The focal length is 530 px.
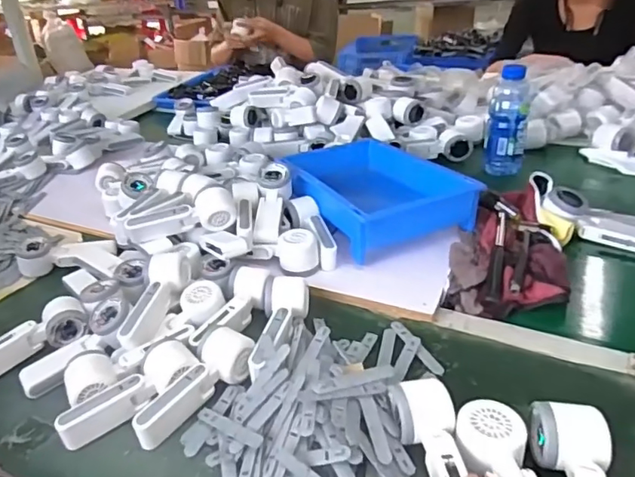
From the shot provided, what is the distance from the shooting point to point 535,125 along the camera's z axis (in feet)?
3.78

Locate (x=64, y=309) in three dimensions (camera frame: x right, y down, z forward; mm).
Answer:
(-355, 100, 693)

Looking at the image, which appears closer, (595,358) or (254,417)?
(254,417)

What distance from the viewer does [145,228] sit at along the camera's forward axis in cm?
78.6

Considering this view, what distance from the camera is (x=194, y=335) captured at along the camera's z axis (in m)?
0.66

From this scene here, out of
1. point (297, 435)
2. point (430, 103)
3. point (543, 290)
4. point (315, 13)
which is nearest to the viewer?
point (297, 435)

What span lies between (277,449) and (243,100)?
105.7 cm

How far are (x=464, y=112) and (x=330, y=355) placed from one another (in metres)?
0.85

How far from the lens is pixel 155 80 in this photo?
1861 millimetres

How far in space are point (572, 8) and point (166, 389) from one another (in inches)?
67.27

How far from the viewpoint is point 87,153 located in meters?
1.21

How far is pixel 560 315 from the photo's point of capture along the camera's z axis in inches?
29.74

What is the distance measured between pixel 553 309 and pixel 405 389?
29.8cm

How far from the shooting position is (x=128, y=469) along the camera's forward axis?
543mm

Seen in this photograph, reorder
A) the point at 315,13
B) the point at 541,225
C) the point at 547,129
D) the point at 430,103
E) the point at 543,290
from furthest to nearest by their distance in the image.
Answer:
the point at 315,13 → the point at 430,103 → the point at 547,129 → the point at 541,225 → the point at 543,290

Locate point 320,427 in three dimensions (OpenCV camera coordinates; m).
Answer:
(-0.002, 0.189, 0.543)

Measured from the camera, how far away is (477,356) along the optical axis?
2.174 ft

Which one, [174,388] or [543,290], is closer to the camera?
[174,388]

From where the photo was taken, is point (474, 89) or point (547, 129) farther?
point (474, 89)

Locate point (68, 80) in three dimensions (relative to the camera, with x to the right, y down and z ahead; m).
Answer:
(-0.902, -0.569, 1.763)

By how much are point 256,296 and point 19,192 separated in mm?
709

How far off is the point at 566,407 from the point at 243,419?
12.21 inches

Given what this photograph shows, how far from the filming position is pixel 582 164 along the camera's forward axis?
3.915 ft
